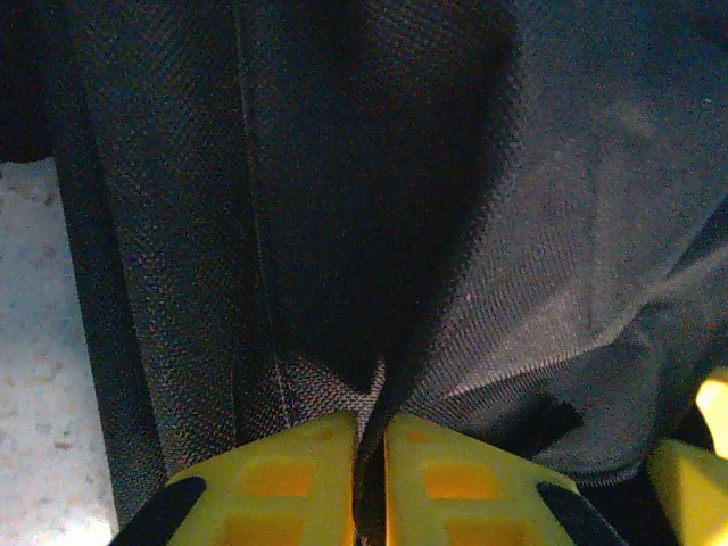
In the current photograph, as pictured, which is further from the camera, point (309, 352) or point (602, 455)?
point (602, 455)

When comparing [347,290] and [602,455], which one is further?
[602,455]

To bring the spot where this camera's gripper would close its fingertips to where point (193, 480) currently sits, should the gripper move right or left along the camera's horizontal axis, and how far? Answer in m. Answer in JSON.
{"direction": "left", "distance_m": 0.026}

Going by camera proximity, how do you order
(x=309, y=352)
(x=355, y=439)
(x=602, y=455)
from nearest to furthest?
(x=355, y=439)
(x=309, y=352)
(x=602, y=455)

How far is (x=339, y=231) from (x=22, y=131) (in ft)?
0.214

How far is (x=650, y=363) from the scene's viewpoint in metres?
0.158

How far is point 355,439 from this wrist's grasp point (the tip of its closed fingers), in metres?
0.013

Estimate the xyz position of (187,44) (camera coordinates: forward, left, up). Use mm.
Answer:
(82, 33, 43)

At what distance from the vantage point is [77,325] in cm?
11.0

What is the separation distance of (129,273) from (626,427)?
0.163 meters

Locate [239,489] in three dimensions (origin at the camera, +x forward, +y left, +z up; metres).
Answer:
(0.062, 0.018, -0.031)

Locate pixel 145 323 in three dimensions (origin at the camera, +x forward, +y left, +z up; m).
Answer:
(0.091, 0.045, -0.011)

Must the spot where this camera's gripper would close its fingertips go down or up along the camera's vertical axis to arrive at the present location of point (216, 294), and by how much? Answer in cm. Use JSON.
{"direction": "up", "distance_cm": 3.0}

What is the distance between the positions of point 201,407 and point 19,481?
53 mm

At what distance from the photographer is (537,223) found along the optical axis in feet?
0.376

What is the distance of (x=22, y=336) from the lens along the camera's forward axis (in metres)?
0.104

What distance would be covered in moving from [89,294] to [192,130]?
41mm

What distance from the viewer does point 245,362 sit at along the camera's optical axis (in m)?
0.098

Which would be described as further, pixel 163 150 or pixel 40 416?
pixel 40 416

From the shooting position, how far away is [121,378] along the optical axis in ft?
0.312

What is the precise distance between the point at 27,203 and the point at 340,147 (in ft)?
0.243

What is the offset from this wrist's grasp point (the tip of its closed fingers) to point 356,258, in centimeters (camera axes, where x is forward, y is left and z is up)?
(0.7, 0.3, 3.7)

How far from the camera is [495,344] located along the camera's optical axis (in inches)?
4.58

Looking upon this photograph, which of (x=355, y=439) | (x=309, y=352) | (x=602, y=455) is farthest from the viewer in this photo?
(x=602, y=455)

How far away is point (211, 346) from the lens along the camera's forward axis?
0.311 ft

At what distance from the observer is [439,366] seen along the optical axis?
0.365ft
